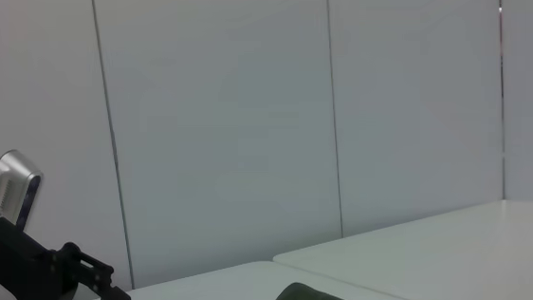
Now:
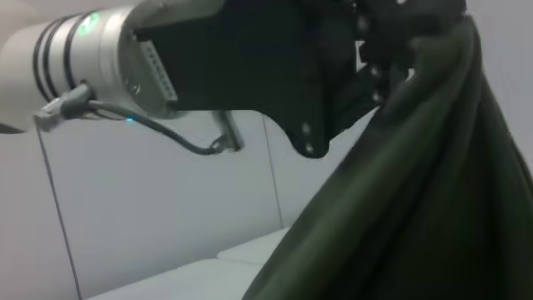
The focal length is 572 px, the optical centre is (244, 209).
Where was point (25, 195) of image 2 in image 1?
[90, 178]
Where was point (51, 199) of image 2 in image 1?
[115, 185]
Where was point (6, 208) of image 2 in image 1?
[71, 189]
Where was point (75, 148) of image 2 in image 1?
[143, 136]
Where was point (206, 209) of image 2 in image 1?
[266, 209]
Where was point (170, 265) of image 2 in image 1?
[224, 262]
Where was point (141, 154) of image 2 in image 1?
[207, 148]
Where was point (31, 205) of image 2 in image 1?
[95, 189]
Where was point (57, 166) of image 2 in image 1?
[124, 153]
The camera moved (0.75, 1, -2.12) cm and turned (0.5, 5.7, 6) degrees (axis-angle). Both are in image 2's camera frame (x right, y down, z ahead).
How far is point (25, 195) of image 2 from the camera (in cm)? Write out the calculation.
Same point in image 1: (90, 178)
Lens distortion: small
With the camera's turn undone = (90, 178) rotated by (-0.5, -5.7, -6) degrees = (25, 202)
Shift in y = 202 - 195 = 7 px, too small to triangulate
Depth by eye ≈ 84.7 cm
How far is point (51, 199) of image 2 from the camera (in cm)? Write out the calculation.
Same point in image 1: (115, 185)
Lens distortion: small
With the camera's turn undone = (115, 185) rotated by (-0.5, -5.7, -6) degrees = (52, 206)
Shift in y = 206 - 199 = 7 px, too small to triangulate
Depth by eye ≈ 86.7 cm
